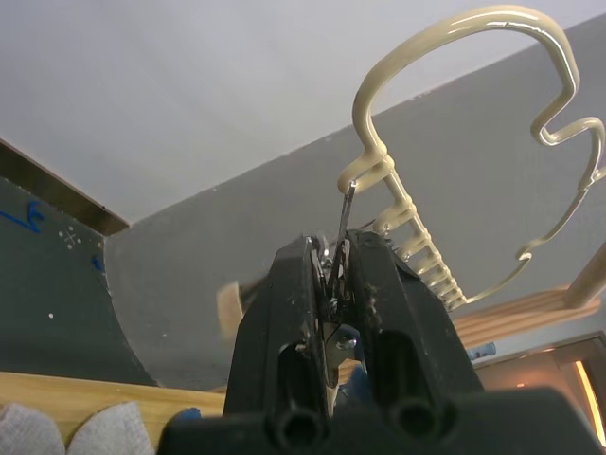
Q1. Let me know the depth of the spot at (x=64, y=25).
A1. around 0.607 m

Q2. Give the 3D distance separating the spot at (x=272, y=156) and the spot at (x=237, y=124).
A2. around 0.132 m

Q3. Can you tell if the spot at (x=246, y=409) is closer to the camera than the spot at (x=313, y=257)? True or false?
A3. true

